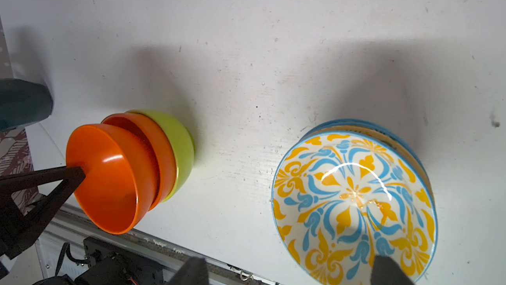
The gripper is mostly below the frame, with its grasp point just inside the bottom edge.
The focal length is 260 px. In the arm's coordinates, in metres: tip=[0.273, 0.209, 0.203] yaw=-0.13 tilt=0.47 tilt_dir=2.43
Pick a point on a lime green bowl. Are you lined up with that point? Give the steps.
Lime green bowl: at (182, 149)
Where the gripper would land: (356, 151)
Error right in the picture ≈ -0.203 m
Error up in the picture ≈ -0.029 m
Picture right, in the arm's axes = (cos(yaw), sin(yaw)) = (cos(-0.13), sin(-0.13)) = (0.992, -0.130)
Picture up, in the arm's axes = (-sin(yaw), cos(yaw)) = (0.130, 0.992)
Move = error right × picture right + error up × picture up = -0.203 × (0.992, -0.130) + (-0.029) × (0.130, 0.992) = (-0.205, -0.002) m
Goal = tip + move = (0.273, 0.209) + (-0.205, -0.002) = (0.068, 0.207) m
Distance to move = √((-0.205)² + (-0.002)²) = 0.205 m
Lined up (within 0.02 m)? 0.205 ≥ 0.02, so no
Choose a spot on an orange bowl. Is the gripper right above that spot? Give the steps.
Orange bowl: at (159, 157)
Where the gripper would land: (356, 151)
Error right in the picture ≈ -0.200 m
Error up in the picture ≈ -0.026 m
Picture right, in the arm's axes = (cos(yaw), sin(yaw)) = (cos(-0.13), sin(-0.13)) = (0.992, -0.130)
Picture up, in the arm's axes = (-sin(yaw), cos(yaw)) = (0.130, 0.992)
Move = error right × picture right + error up × picture up = -0.200 × (0.992, -0.130) + (-0.026) × (0.130, 0.992) = (-0.202, 0.000) m
Goal = tip + move = (0.273, 0.209) + (-0.202, 0.000) = (0.071, 0.209) m
Distance to move = √((-0.202)² + 0.000²) = 0.202 m
Lined up (within 0.02 m)? 0.202 ≥ 0.02, so no
